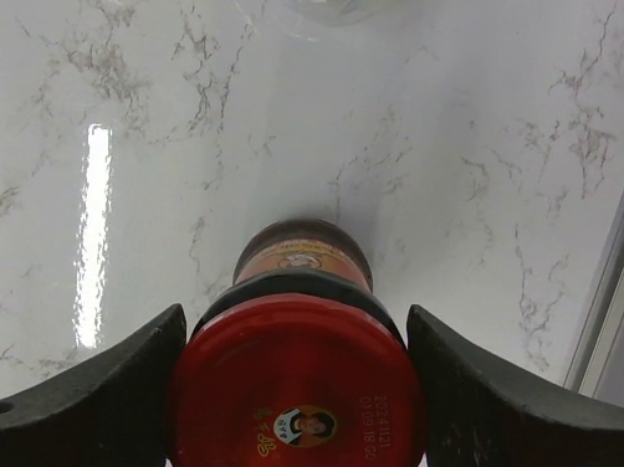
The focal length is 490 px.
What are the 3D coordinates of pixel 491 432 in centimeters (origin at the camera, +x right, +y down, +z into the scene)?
(2.9, 3.3, 7.9)

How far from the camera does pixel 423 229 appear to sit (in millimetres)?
244

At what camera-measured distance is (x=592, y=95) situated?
23.0 centimetres

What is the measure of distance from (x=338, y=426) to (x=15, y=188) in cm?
21.6

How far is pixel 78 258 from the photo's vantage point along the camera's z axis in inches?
9.86

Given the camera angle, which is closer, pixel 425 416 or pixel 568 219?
pixel 425 416

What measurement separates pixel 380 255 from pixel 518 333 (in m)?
0.09

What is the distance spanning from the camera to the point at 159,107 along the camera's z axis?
0.23m

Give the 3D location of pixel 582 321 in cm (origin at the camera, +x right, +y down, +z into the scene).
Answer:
(14.0, 4.6, 25.2)

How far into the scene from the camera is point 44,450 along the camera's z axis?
63mm

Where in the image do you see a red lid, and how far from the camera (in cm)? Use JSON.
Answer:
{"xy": [297, 430], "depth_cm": 11.3}

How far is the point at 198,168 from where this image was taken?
24.0cm

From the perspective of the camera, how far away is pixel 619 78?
0.748 feet

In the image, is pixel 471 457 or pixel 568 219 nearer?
pixel 471 457

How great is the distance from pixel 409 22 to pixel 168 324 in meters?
0.17

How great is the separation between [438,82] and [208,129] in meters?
0.11

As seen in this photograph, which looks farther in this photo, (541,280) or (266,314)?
(541,280)

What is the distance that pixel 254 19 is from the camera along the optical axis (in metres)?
0.23
